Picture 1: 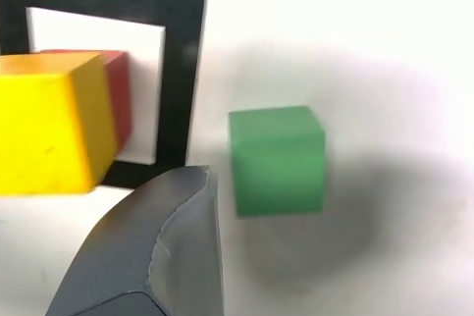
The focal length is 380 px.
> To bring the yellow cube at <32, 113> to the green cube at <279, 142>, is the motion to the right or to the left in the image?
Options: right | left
right
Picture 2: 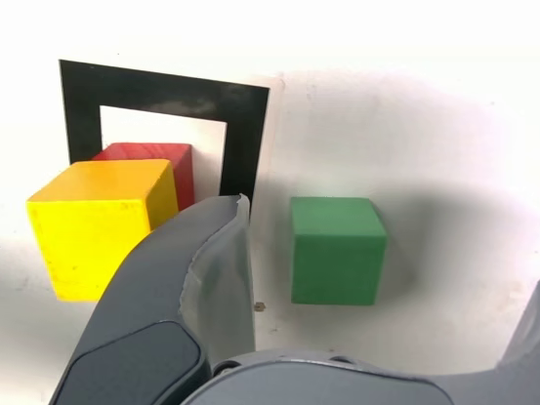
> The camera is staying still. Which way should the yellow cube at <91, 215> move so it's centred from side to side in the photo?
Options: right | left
right
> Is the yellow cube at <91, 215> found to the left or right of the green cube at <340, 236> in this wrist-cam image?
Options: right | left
left
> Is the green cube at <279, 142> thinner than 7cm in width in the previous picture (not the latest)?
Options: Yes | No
Yes
